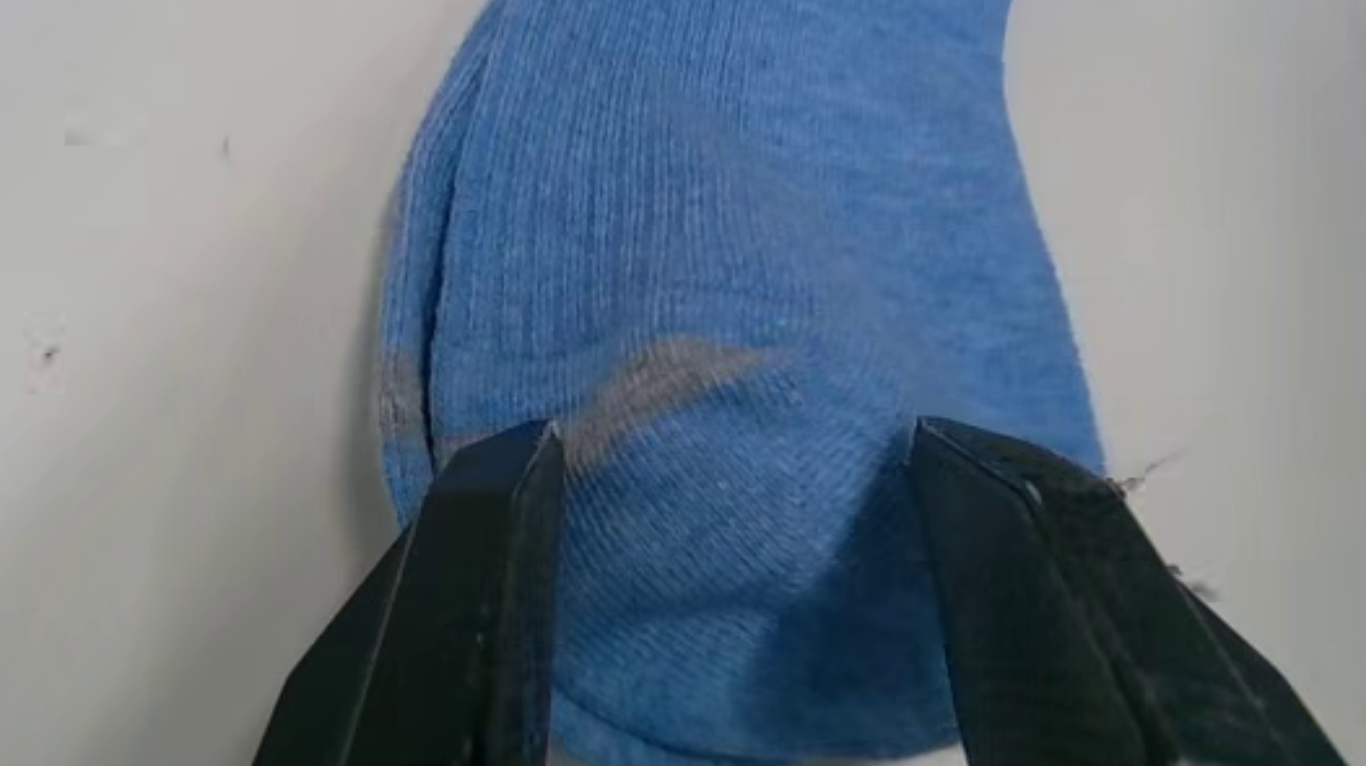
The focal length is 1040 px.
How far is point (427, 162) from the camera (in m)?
0.120
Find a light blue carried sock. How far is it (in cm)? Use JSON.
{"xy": [718, 229], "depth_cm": 10.7}
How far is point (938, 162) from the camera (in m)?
0.130
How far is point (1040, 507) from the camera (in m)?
0.074
